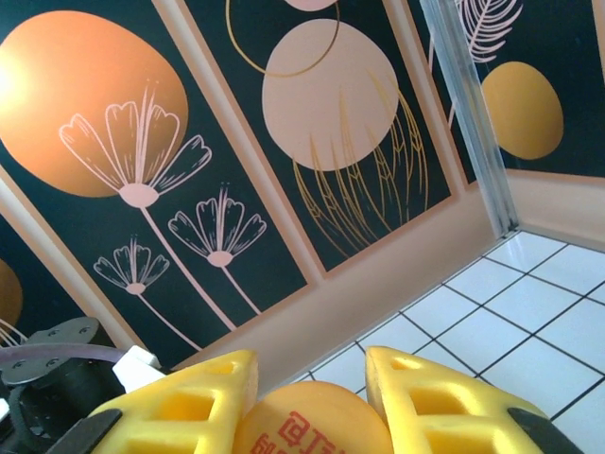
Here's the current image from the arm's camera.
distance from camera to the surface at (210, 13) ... 56.9 centimetres.
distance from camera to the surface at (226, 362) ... 8.3 centimetres.
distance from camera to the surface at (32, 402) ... 21.8 centimetres.
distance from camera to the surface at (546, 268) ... 62.2 centimetres.
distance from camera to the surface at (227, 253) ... 66.3 centimetres.
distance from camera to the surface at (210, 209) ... 63.7 centimetres.
